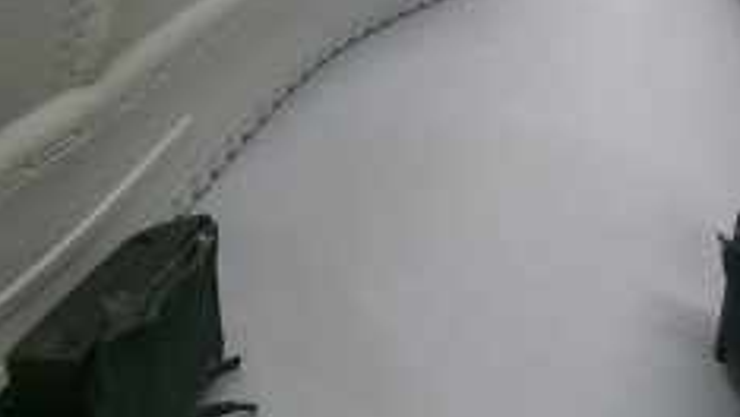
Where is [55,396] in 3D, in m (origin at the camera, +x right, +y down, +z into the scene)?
(-0.028, 0.017, 0.062)

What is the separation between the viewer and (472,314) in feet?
0.36

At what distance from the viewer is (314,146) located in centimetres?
13.3

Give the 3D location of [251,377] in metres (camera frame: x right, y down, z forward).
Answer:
(-0.018, 0.025, 0.104)

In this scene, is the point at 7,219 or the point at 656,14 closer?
the point at 7,219

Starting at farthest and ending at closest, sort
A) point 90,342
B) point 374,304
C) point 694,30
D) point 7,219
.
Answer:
point 694,30
point 374,304
point 7,219
point 90,342

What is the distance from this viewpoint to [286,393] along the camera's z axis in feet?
0.34

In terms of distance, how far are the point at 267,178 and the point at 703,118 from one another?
0.283 ft

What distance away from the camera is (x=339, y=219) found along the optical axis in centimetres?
12.2

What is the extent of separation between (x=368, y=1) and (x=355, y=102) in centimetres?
2.2

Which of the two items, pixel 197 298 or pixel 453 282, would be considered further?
pixel 453 282

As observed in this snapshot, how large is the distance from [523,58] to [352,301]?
69 millimetres

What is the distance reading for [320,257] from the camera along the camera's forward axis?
0.12 meters

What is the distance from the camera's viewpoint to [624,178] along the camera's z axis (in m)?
0.12

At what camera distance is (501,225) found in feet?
0.39

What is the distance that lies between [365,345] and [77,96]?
0.177 feet

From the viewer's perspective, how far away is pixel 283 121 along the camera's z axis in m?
0.14

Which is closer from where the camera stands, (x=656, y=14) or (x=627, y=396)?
(x=627, y=396)

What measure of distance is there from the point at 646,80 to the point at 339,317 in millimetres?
82

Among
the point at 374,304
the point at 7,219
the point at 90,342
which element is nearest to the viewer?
the point at 90,342

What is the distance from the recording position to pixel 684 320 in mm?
106

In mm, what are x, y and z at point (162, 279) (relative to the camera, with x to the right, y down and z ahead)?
(-22, 8, 76)

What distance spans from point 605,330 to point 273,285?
54mm
